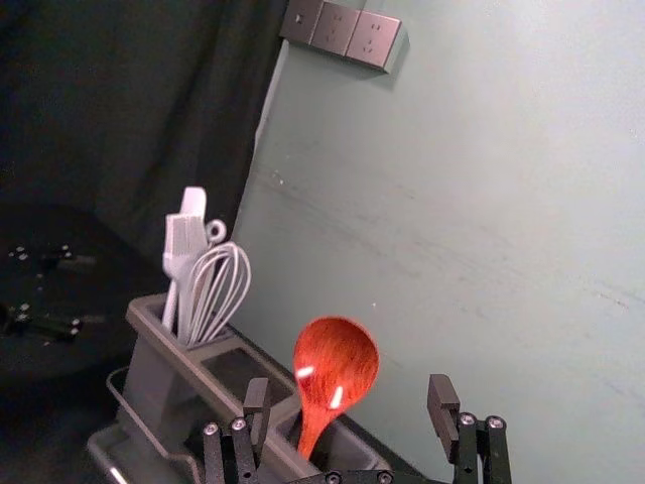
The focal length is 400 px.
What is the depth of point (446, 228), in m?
0.747
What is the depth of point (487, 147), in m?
0.698
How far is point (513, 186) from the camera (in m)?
0.684
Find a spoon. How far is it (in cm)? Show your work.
Location: (335, 353)
Edge pixels: (299, 389), (372, 384)
Size in the image = √((372 - 299)² + (389 - 384)²) = 73 px
Actual size ≈ 5.2 cm
Distance = focal length · actual size / size in the image = 400 · 5.2 / 73 = 28.5 cm
